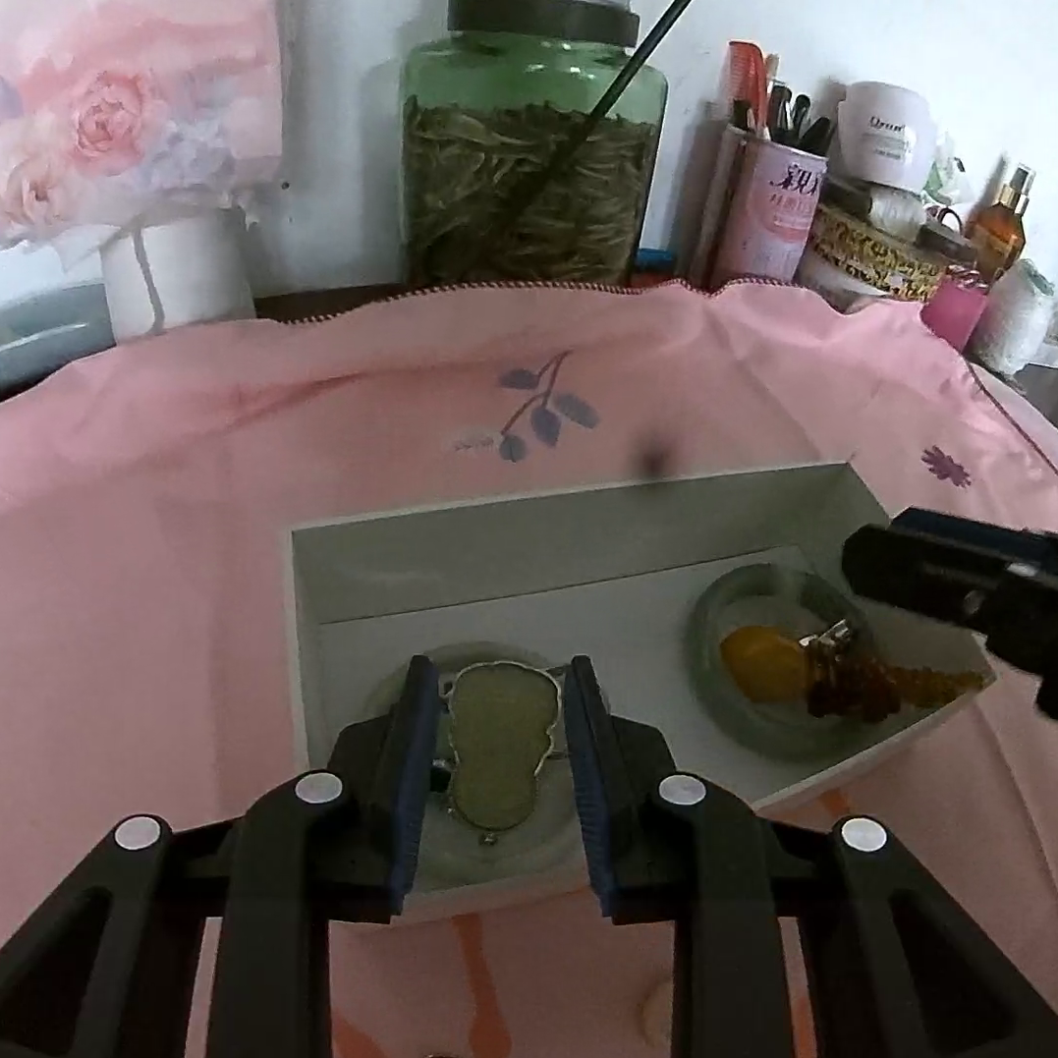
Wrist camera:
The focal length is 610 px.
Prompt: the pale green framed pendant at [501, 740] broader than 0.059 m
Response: nope

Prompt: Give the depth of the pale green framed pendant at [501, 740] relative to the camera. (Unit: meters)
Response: ~0.140 m

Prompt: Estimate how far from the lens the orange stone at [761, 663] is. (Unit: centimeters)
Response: ~16.0 cm

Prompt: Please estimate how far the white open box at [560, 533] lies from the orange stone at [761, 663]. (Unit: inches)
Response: ~2.8 in

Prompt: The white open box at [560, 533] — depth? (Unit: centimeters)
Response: ~17.3 cm

